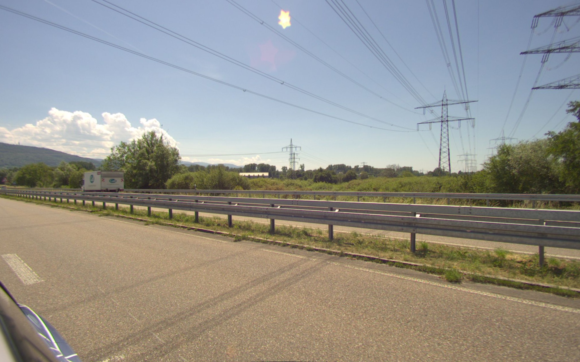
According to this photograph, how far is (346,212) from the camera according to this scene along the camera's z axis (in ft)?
24.4

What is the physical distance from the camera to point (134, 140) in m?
65.6

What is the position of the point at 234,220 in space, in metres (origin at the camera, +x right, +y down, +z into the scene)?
(-1.89, 1.47, 11.25)

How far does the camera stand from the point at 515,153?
29343 millimetres

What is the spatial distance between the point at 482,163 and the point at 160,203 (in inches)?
1265

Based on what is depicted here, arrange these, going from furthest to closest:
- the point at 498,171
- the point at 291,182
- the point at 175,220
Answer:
the point at 291,182 > the point at 498,171 > the point at 175,220

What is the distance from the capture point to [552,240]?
4.45 meters

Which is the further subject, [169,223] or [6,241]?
[169,223]

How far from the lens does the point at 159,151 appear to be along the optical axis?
203 ft

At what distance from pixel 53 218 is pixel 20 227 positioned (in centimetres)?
322

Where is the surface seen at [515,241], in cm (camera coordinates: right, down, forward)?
(357, 93, 468)

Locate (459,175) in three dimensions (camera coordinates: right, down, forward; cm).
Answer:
(2095, -50, 3629)

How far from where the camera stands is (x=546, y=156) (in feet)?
76.4

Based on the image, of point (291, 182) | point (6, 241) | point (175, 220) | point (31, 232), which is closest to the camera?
point (6, 241)

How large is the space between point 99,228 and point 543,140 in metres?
32.7

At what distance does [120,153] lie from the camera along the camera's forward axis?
251 feet

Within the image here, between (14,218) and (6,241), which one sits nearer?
(6,241)

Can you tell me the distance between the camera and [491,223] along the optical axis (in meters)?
4.88

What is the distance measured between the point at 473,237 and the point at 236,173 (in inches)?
2149

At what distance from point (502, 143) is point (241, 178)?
3930 cm

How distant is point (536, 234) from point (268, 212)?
18.9 ft

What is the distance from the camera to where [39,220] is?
13208 millimetres

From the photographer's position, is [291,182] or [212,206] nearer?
[212,206]
